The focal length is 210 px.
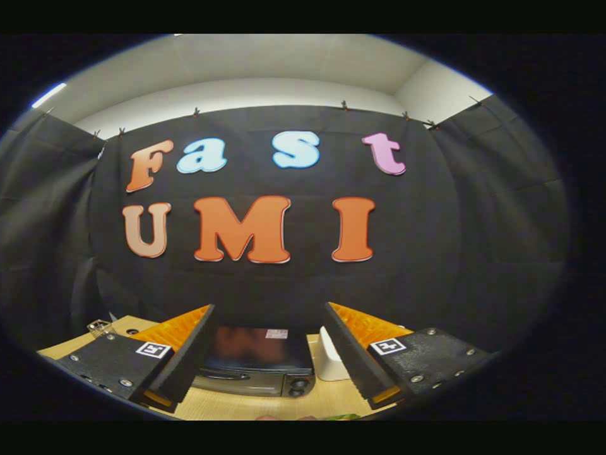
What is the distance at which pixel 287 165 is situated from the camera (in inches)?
32.18

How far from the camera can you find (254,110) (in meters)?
0.844

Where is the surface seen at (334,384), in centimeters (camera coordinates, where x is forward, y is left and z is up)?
(36.4, -10.3, -43.8)

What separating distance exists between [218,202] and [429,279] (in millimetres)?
1033

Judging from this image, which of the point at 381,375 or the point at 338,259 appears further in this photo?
the point at 338,259

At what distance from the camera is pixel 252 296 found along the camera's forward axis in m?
0.743

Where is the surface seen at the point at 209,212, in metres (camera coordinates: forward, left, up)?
(0.760, 0.366, 0.071)

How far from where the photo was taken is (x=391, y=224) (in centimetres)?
83.4

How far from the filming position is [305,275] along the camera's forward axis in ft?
2.527

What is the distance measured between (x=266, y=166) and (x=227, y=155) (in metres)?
0.182

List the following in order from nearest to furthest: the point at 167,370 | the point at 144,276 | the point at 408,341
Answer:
1. the point at 167,370
2. the point at 408,341
3. the point at 144,276

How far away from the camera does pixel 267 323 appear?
0.736 meters

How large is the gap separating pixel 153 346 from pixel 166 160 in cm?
99.9

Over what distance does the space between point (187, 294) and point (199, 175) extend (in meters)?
0.580

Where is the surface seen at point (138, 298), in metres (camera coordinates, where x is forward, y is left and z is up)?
(0.691, 0.761, -0.386)

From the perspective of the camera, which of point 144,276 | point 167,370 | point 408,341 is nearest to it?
point 167,370

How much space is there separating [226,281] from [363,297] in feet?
1.826

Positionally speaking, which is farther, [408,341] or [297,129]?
[297,129]

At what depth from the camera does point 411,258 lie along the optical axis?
830 mm

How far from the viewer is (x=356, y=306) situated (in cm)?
77.8

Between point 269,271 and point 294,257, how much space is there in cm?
11.2

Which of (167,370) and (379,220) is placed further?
(379,220)

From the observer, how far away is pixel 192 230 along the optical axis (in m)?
0.748
